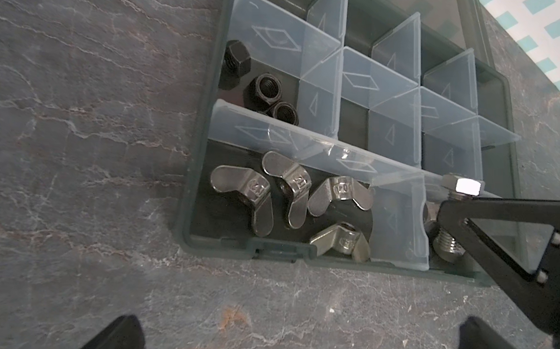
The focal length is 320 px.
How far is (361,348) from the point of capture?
0.24 meters

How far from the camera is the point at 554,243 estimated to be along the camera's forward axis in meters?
0.16

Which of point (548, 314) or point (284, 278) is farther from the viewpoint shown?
point (284, 278)

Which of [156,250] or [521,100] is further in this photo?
[521,100]

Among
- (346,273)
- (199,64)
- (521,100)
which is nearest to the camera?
(199,64)

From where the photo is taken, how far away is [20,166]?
0.544 ft

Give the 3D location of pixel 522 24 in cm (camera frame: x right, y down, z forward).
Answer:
(38.4, -22.2, 47.0)

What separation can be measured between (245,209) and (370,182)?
0.329 feet

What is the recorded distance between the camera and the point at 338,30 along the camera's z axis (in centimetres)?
20.7

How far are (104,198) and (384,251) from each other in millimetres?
187

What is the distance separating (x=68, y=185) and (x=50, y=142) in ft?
0.08

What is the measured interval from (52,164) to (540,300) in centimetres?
26.4

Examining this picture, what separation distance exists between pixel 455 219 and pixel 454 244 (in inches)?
3.21

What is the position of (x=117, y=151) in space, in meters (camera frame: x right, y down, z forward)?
(-0.092, -0.013, 0.186)

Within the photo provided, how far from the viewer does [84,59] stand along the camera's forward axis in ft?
0.61

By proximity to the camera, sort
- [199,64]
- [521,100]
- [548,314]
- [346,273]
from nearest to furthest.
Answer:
[548,314], [199,64], [346,273], [521,100]

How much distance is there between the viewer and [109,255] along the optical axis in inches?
6.98

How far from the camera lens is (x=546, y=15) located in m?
0.45

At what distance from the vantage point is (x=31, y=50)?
17.5 centimetres

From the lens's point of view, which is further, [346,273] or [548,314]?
[346,273]

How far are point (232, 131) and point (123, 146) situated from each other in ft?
0.21

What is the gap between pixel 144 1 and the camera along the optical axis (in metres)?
0.21

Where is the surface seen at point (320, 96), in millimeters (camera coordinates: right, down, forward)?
(28, -50, 211)
